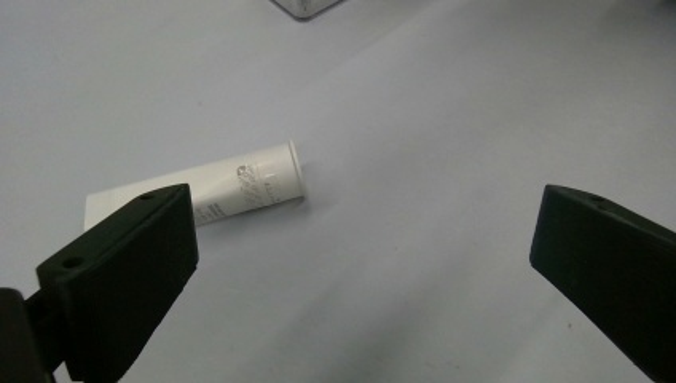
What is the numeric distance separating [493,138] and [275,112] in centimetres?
11.5

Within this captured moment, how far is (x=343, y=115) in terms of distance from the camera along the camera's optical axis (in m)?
0.185

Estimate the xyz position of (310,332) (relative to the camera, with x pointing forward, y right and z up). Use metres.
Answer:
(0.134, -0.011, -0.054)

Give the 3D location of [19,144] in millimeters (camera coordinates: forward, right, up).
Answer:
(182, -169, 25)

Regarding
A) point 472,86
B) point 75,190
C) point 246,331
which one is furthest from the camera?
point 472,86

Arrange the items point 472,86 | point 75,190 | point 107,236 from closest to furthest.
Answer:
point 107,236 → point 75,190 → point 472,86

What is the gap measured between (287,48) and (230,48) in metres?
0.036

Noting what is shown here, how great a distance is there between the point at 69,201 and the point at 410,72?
7.44 inches

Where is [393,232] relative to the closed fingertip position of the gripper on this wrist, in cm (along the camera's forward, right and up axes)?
(3.9, 1.5, -1.0)

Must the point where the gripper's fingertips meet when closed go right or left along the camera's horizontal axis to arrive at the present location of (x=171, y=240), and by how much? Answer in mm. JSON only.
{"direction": "left", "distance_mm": 46}

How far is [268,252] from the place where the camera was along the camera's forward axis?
14.9 cm

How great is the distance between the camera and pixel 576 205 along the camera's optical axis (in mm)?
79

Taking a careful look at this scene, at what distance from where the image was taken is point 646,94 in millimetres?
186

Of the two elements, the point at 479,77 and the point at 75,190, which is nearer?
the point at 75,190

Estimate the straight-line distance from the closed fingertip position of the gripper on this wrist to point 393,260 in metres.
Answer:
0.042

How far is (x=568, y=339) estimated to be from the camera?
130mm

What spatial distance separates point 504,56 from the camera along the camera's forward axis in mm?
203

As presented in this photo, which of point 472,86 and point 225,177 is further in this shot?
point 472,86

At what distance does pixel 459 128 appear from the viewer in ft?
0.586

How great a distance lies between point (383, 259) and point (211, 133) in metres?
0.110

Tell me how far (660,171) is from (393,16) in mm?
168

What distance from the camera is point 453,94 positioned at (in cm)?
19.0

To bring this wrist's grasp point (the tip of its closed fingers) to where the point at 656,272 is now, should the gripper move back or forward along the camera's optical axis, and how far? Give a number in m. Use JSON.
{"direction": "back", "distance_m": 0.050}

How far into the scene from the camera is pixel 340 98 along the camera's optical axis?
0.627ft

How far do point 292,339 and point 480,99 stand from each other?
0.502ft

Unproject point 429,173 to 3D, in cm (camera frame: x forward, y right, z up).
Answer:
(16.6, 4.4, 0.9)

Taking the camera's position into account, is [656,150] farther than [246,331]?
Yes
